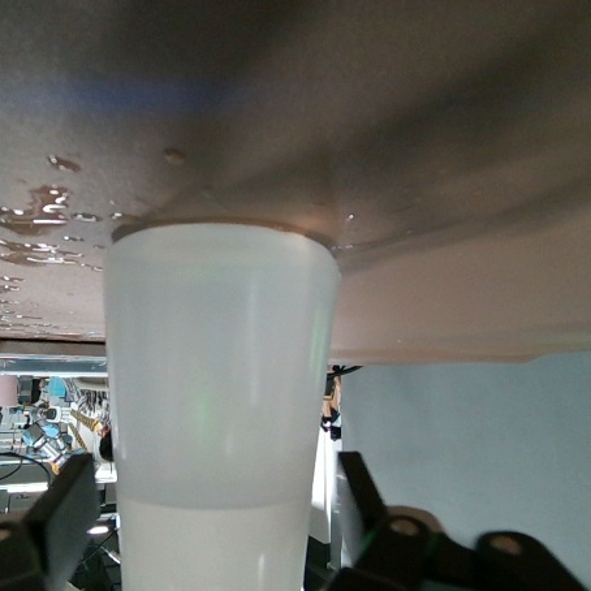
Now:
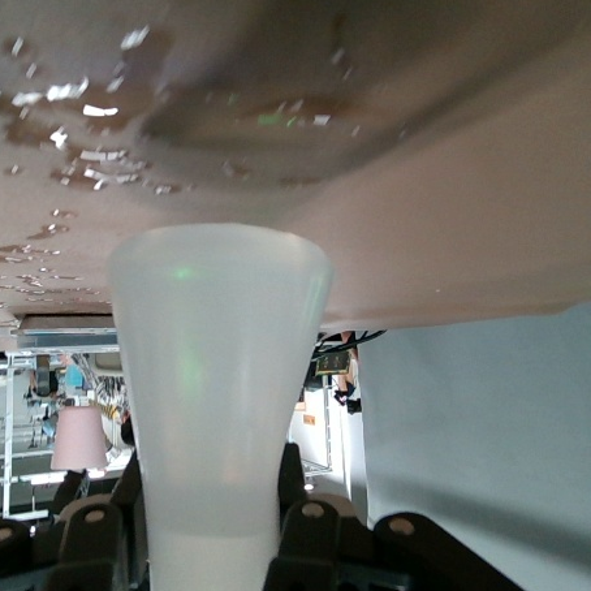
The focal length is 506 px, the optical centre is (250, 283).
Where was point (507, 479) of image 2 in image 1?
[480, 519]
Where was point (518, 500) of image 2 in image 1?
hidden
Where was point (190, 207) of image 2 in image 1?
hidden
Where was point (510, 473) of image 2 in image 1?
[484, 512]
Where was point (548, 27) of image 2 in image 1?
[399, 200]
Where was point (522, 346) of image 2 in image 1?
[501, 387]
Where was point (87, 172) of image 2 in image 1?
[26, 257]
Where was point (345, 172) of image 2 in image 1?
hidden
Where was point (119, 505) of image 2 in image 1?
on the gripper
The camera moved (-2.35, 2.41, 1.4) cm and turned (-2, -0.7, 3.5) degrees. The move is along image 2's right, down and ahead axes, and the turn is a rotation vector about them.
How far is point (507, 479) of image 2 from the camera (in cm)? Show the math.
Same point in image 1: (480, 519)
Lens distortion: small
With the camera's turn undone = (480, 519) rotated by (2, 0.7, -3.5) degrees = (497, 485)
Parallax in x = 497 - 507 = -10 px
Pixels from centre = 497 - 250 = 247 px
Depth = (focal length * move right - pixels from centre * move ahead) / parallax = (506 * (-2.35) - 247 * 1.4) / (-10) = (-1189.1 - 345.8) / (-10) = -1534.9 / (-10) = 153.5 cm
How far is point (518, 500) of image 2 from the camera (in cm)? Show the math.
Same point in image 1: hidden, so can't triangulate
Depth ~ 149.5 cm
